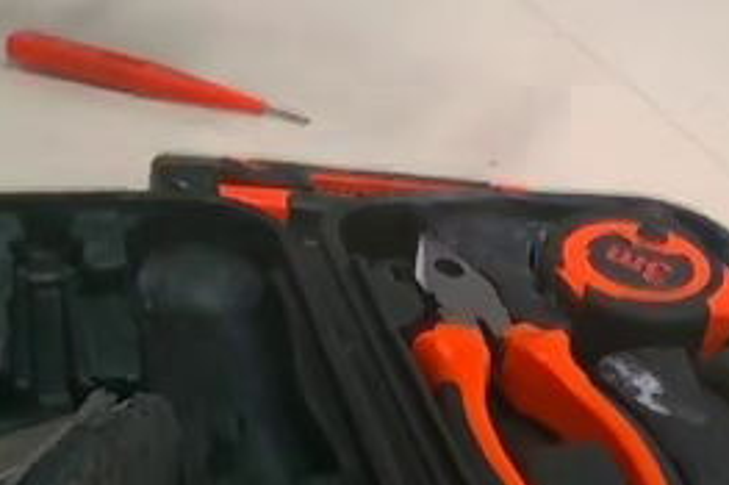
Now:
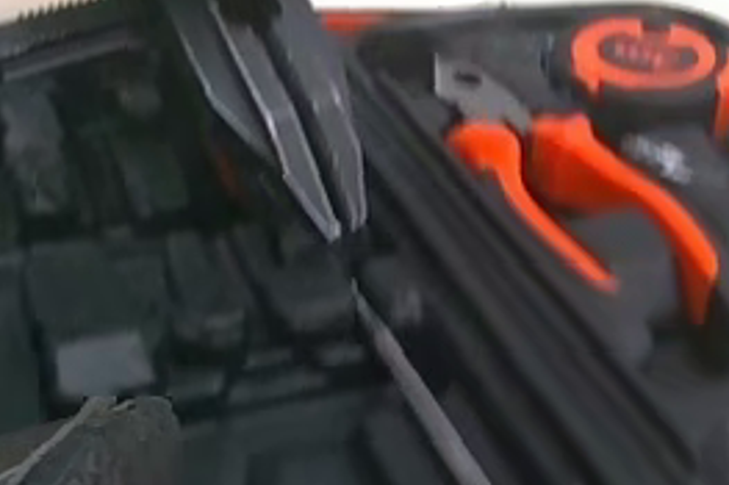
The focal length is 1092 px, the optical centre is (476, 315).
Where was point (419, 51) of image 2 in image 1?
[404, 229]
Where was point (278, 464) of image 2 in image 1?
out of view
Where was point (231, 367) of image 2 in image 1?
out of view
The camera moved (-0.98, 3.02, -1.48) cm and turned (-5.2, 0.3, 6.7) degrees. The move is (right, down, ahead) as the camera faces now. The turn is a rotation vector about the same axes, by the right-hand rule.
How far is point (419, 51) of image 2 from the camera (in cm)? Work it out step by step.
Match in image 1: (404, 229)
Lens distortion: small
Corrected for the turn = (404, 229) rotated by (5.2, -0.3, -6.7) degrees = (382, 138)
Shift in y = 138 − 51 = 87 px
Pixels from centre = 138 − 315 = -177 px
Depth = (focal length × move down − pixels from centre × move ahead) ÷ shift = (1092 × 3.02 − (-177) × (-1.48)) ÷ 87 = (3297.84 − 261.96) ÷ 87 = 3035.88 ÷ 87 = 34.9 cm
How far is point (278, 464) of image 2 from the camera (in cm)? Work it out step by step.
Match in image 1: out of view, so can't triangulate
Depth by eye ≈ 21.4 cm
